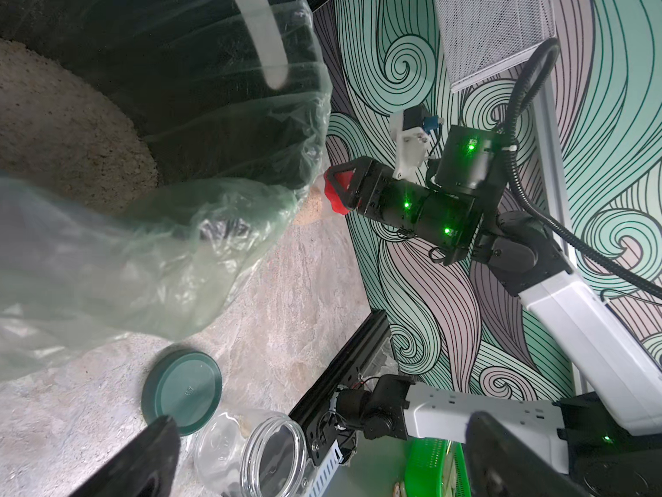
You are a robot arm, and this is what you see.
Point (x=568, y=149) or point (x=564, y=414), farther from camera?
=> Point (x=568, y=149).
What's the straight distance from point (x=325, y=416) over to point (x=472, y=25)?
=> About 66.1 centimeters.
Find the depth of point (x=325, y=416).
=> About 48.5 centimeters.
